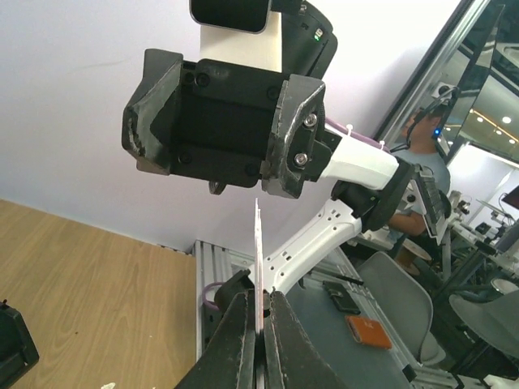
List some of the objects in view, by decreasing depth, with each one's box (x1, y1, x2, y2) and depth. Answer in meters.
1. gray plastic chair: [449, 290, 519, 358], 1.403 m
2. gray plastic chair: [358, 252, 446, 365], 0.943 m
3. black wallet: [323, 281, 361, 315], 0.844 m
4. orange notebook: [345, 315, 392, 349], 0.768 m

